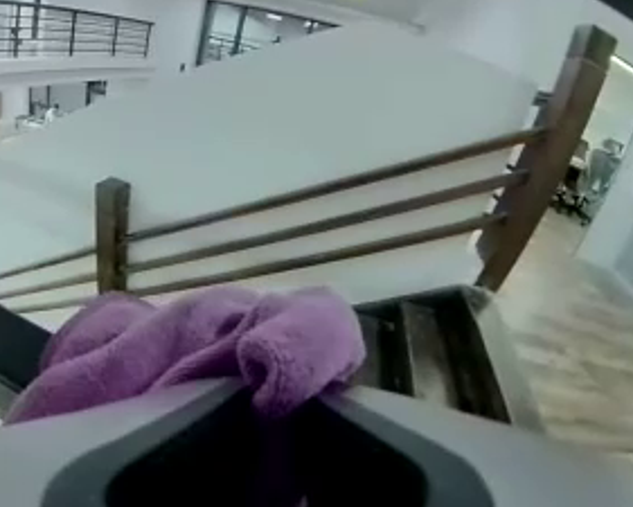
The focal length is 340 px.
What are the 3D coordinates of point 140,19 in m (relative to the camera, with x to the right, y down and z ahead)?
(-3.627, -4.898, 5.483)

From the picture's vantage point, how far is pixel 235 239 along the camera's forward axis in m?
1.644

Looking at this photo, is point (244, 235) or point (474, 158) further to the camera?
point (244, 235)

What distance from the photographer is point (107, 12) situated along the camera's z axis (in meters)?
4.602

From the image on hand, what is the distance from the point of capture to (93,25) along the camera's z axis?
4391mm

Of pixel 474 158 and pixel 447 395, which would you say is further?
pixel 474 158

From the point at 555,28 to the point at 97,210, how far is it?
3.093 metres

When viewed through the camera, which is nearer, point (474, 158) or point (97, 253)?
point (474, 158)

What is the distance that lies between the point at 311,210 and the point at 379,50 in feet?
2.457

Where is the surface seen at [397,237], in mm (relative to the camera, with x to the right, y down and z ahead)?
(373, -69, 1544)

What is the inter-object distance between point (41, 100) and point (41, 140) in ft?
26.482

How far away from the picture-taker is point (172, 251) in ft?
5.677

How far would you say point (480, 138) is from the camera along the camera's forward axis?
1.327 meters

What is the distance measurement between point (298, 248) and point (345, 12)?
5.779 m

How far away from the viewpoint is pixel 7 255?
6.603 feet

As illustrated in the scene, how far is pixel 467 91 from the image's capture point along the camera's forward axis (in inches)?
49.33

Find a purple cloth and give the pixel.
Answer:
[203, 334]

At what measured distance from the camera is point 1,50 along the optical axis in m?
2.922
